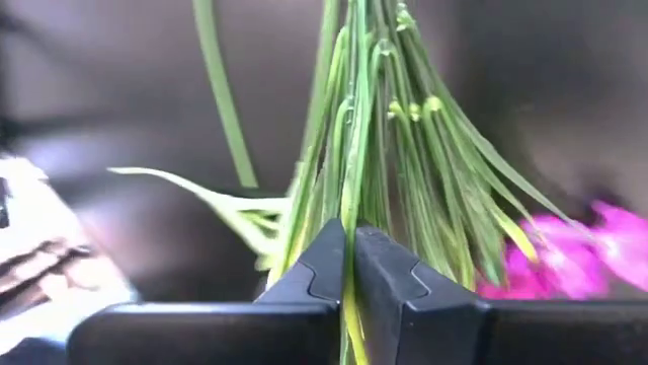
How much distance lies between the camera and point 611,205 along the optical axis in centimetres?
16.2

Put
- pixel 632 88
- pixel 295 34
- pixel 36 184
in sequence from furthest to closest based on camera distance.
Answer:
pixel 36 184, pixel 295 34, pixel 632 88

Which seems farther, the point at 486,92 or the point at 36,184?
the point at 36,184

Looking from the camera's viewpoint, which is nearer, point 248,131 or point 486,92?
point 486,92

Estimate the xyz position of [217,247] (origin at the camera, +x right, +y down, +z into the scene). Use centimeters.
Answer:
(-11.3, 7.4, 35.8)

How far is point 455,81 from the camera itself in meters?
0.180

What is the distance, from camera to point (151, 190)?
0.391 metres

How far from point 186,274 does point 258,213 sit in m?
0.186

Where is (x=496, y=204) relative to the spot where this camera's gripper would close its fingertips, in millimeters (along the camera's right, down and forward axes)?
(83, -5, 66)

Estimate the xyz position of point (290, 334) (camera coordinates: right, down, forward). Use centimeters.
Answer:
(-0.3, 1.6, 3.4)

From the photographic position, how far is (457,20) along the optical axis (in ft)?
0.557

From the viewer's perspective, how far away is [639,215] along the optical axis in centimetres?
15.7

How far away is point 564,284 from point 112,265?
607 millimetres

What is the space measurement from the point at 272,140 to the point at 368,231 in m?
0.185

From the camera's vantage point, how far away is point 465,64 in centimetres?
17.5

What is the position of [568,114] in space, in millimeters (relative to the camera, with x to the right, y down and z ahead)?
(120, -32, 159)

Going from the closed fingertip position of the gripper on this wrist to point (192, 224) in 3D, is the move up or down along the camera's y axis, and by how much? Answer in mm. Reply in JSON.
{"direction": "down", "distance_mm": 32}

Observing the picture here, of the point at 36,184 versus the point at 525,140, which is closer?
the point at 525,140

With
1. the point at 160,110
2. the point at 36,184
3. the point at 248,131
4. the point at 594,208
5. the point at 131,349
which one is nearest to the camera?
the point at 131,349

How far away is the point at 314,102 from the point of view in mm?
231

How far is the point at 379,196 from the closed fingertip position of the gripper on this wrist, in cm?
1.8

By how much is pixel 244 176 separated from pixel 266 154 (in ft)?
0.125

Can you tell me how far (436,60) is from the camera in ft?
0.594

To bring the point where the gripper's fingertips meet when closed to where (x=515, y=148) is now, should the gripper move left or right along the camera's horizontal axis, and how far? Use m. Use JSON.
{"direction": "right", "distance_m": 0.094}

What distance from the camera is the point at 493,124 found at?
0.581ft

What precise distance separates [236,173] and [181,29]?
130 millimetres
